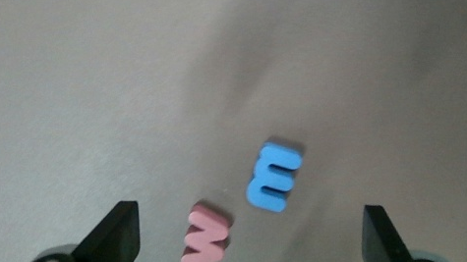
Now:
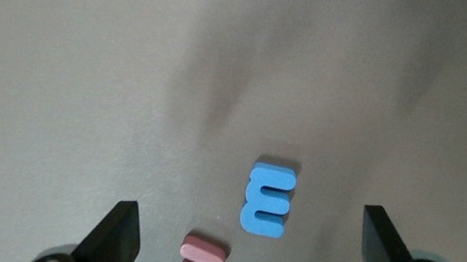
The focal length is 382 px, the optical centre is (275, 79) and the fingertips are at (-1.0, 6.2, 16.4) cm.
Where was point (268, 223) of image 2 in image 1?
[271, 198]
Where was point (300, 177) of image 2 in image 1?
[305, 158]
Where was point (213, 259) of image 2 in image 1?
[218, 227]
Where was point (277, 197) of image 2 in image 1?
[282, 175]
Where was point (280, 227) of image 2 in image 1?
[282, 202]
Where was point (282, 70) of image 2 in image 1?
[298, 61]
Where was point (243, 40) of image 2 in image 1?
[264, 31]
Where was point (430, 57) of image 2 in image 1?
[430, 61]
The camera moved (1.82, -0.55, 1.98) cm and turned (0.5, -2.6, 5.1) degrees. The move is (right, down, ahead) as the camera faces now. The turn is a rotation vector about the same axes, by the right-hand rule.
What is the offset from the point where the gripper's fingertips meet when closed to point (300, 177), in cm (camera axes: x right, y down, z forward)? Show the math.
Same point in image 1: (305, 158)
Lens distortion: small
Corrected for the turn = (305, 158) rotated by (-0.5, 2.6, -5.1) degrees = (330, 158)
Parallax in x = 330 - 300 = 30 px
Pixels from centre = 330 - 275 = 55 px
Depth = (focal length · move right - pixels from centre · move ahead) / parallax = (382 · 1.82 - 55 · 1.98) / 30 = (695.24 - 108.9) / 30 = 586.34 / 30 = 19.5 cm
Right of the camera = (x - centre x) · depth / focal length = (300 - 275) · 19.5 / 382 = 1.3 cm
Down from the camera = (y - centre y) · depth / focal length = (177 - 79) · 19.5 / 382 = 5.0 cm
Offset = (right, down, depth) - fingertips = (1.3, 5.0, 19.5) - (-1.0, 6.2, 16.4) = (2.3, -1.2, 3.1) cm
Would closing now pinch that exact spot? no
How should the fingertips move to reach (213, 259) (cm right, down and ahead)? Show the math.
Same point in image 1: (218, 227)
Lens distortion: small
Corrected for the turn = (218, 227) rotated by (-0.5, 2.6, -5.1) degrees = (249, 234)
Parallax in x = 249 - 213 = 36 px
Pixels from centre = 249 - 275 = -26 px
Depth = (focal length · move right - pixels from centre · move ahead) / parallax = (382 · 1.82 - (-26) · 1.98) / 36 = (695.24 - (-51.48)) / 36 = 746.72 / 36 = 20.7 cm
Right of the camera = (x - centre x) · depth / focal length = (213 - 275) · 20.7 / 382 = -3.4 cm
Down from the camera = (y - centre y) · depth / focal length = (259 - 79) · 20.7 / 382 = 9.8 cm
Offset = (right, down, depth) - fingertips = (-3.4, 9.8, 20.7) - (-1.0, 6.2, 16.4) = (-2.4, 3.6, 4.3) cm
Would closing now pinch that exact spot? no
